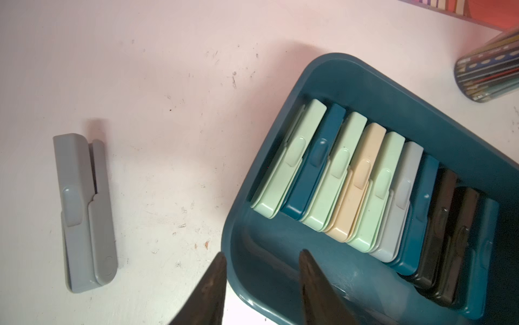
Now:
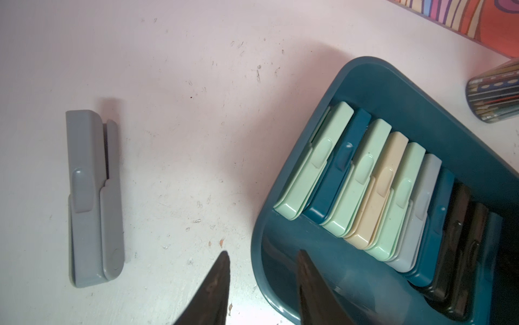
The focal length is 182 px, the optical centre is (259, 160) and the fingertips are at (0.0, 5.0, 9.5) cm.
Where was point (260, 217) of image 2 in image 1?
[229, 218]
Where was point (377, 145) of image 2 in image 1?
[352, 138]
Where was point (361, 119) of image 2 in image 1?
[336, 115]
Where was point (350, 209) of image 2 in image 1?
[327, 203]
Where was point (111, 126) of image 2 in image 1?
[97, 145]
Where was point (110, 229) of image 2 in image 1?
[100, 239]
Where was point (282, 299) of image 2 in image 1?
[259, 298]
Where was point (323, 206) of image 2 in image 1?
[300, 202]
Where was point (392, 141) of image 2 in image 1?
[368, 133]
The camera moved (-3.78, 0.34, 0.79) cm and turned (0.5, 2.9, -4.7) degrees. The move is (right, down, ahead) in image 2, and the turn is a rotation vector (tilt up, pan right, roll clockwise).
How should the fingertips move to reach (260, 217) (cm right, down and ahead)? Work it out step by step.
In image 1: (229, 218)
Lens distortion: small
Without the rotation = (229, 218) rotated by (-0.5, -2.9, 4.7) degrees = (215, 217)
Disparity in x = 215 - 260 = -45 px
Pixels from centre = 215 - 259 = -44 px
Depth = (focal length × move right - pixels from centre × move ahead) / disparity = (182 × (-3.78) - (-44) × 0.79) / (-45) = (-687.96 - (-34.76)) / (-45) = -653.2 / (-45) = 14.5 cm
Right of the camera ≈ 0.1 cm
Down from the camera ≈ 4.3 cm
Offset = (right, down, depth) - fingertips = (0.1, 4.3, 14.5) - (0.0, 5.0, 9.5) = (0.1, -0.7, 5.0) cm
Would the fingertips close on that exact spot? no
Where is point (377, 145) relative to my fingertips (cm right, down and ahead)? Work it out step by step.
In image 1: (352, 138)
Lens distortion: small
Without the rotation = (352, 138) rotated by (-0.5, -2.9, 4.7) degrees = (342, 147)
Disparity in x = 342 - 377 = -35 px
Pixels from centre = 342 - 259 = 83 px
Depth = (focal length × move right - pixels from centre × move ahead) / disparity = (182 × (-3.78) - 83 × 0.79) / (-35) = (-687.96 - 65.57) / (-35) = -753.53 / (-35) = 21.5 cm
Right of the camera ≈ 14.0 cm
Down from the camera ≈ -1.6 cm
Offset = (right, down, depth) - fingertips = (14.0, -1.6, 21.5) - (0.0, 5.0, 9.5) = (14.0, -6.6, 12.0) cm
Would the fingertips close on that exact spot? no
